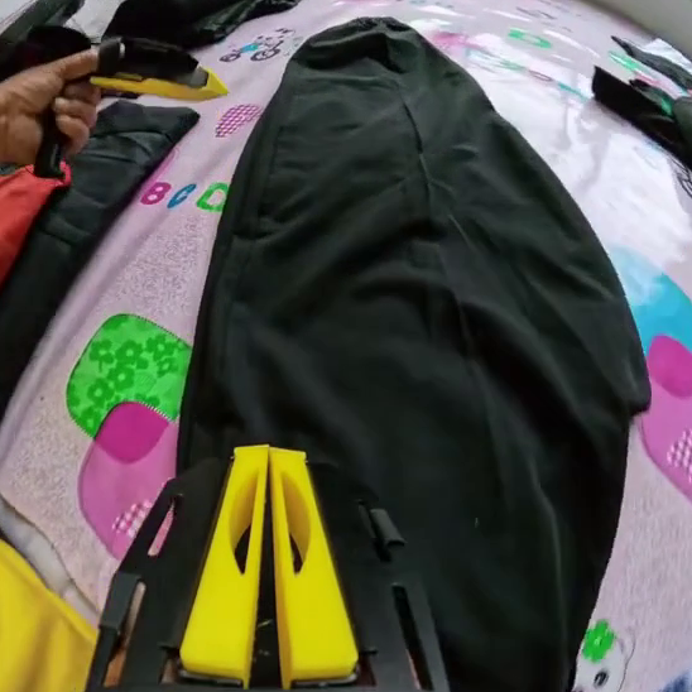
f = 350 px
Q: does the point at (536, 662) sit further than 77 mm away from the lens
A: Yes
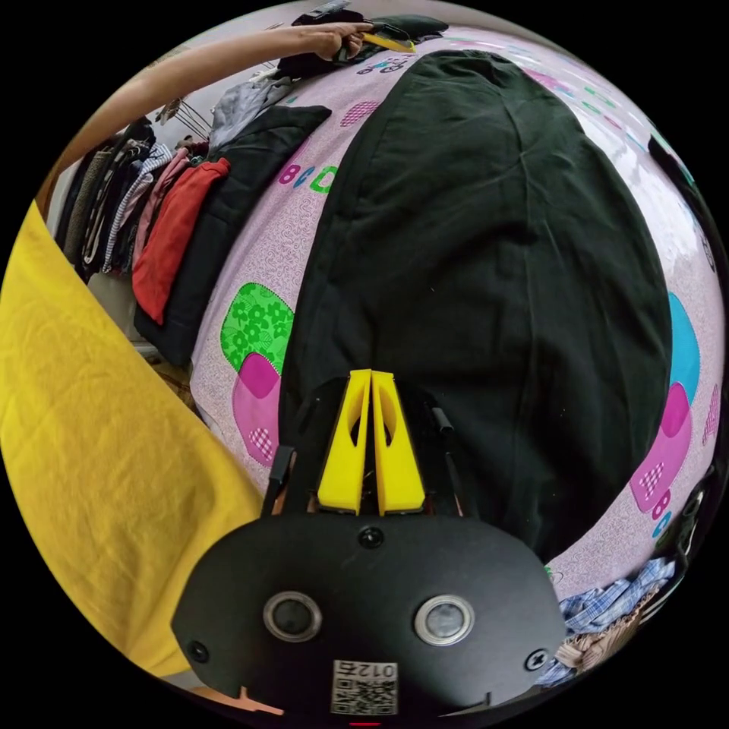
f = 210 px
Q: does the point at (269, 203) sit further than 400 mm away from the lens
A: No
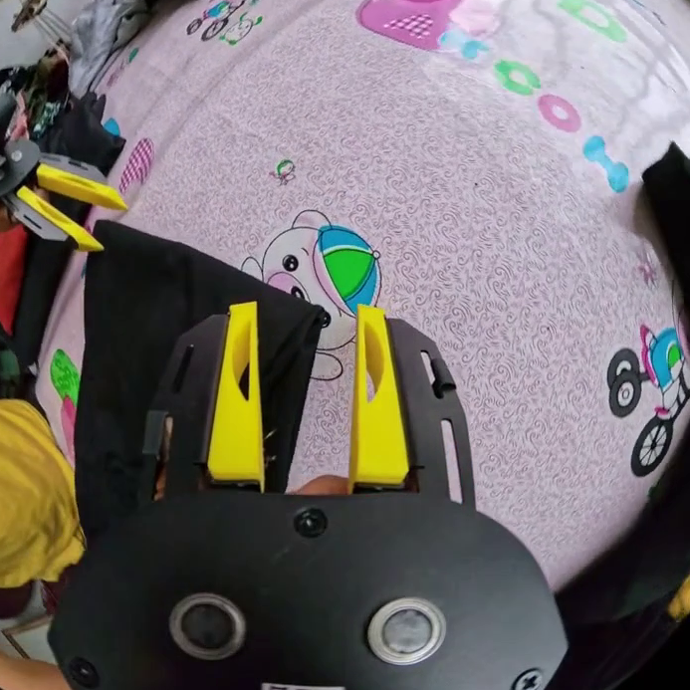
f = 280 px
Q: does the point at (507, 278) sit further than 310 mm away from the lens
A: No
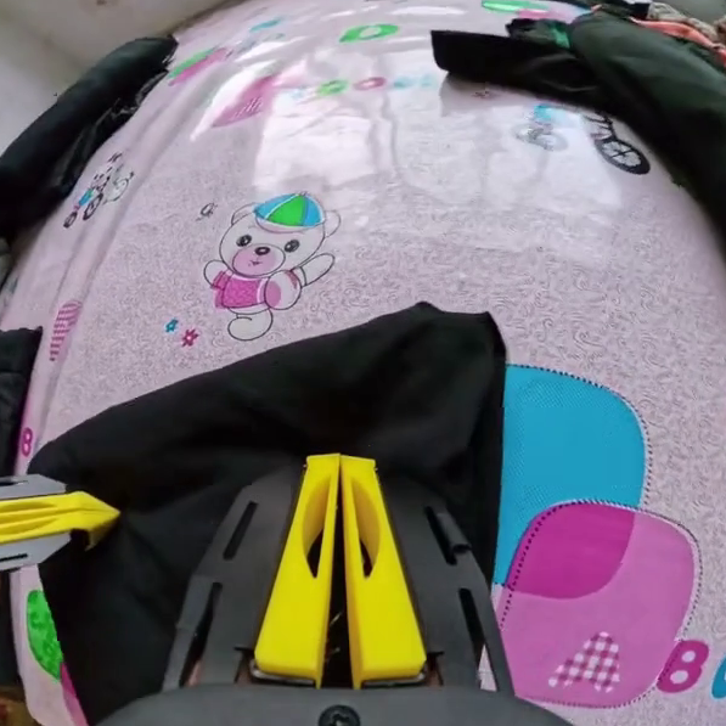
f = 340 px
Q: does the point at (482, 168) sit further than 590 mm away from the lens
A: No
